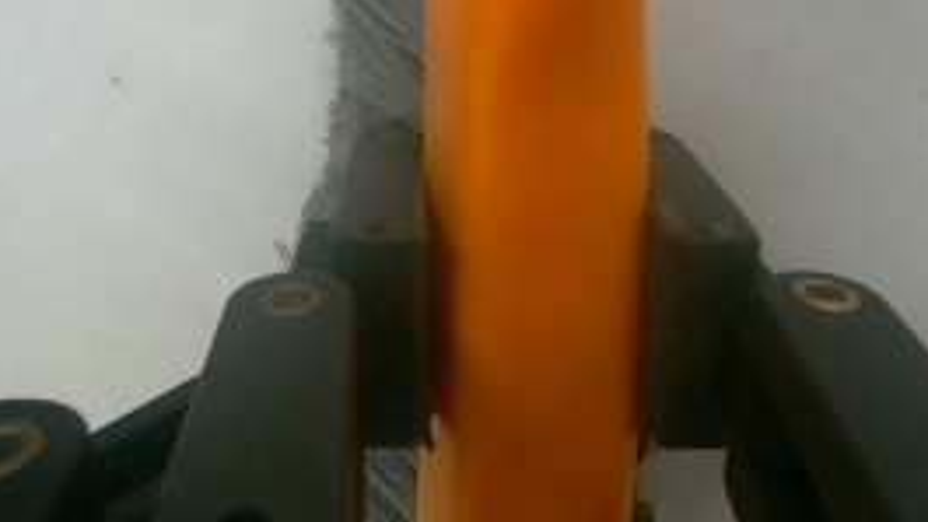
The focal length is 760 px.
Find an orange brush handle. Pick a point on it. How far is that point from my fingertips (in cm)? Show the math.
Where the fingertips would meet: at (514, 233), depth ≈ 11.2 cm
Orange brush handle: at (534, 75), depth ≈ 7.2 cm
Ahead = object depth - fingertip depth = 7.2 - 11.2 = -4.0 cm
Right of the fingertips ≈ -0.1 cm
Down from the fingertips ≈ -1.7 cm
Distance = sqrt(ahead^2 + right^2 + down^2) = sqrt((-4.0)^2 + (-0.1)^2 + (-1.7)^2) = 4.3 cm
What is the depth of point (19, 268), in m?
0.170
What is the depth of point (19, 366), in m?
0.171
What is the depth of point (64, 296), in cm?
16.5
